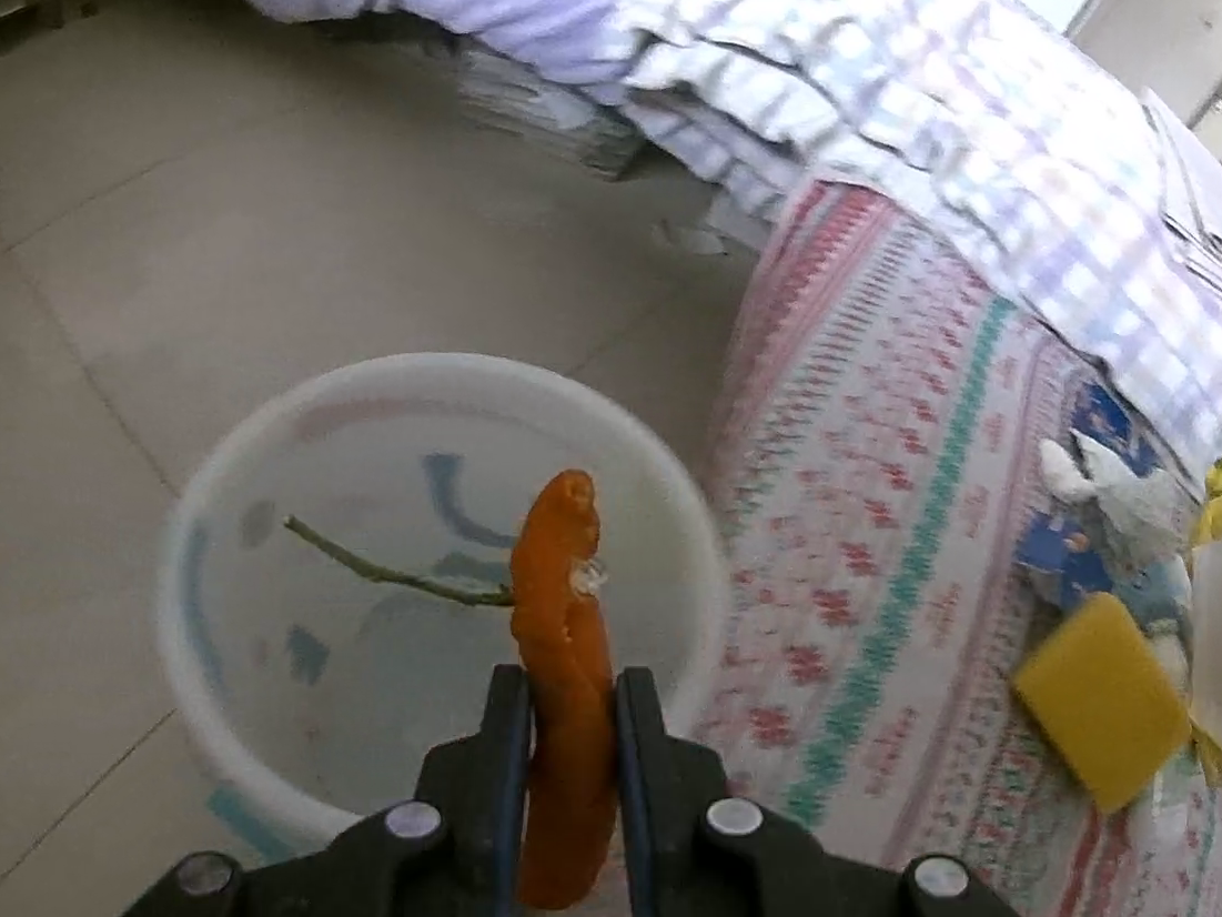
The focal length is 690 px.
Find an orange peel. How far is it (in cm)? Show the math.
Location: (558, 686)
Opposite edges: (530, 690), (613, 688)
Span in the image = √((613 - 530)² + (690 - 688)²) = 83 px
Real span ≈ 1.4 cm
Distance = focal length × real span / span in the image = 690 × 1.4 / 83 = 11.6 cm
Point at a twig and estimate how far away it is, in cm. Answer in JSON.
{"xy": [389, 566], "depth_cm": 33.4}
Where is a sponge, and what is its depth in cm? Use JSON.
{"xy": [1106, 702], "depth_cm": 20.8}
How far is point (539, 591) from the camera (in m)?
0.11
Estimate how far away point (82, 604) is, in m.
0.43
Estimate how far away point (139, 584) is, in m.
0.45
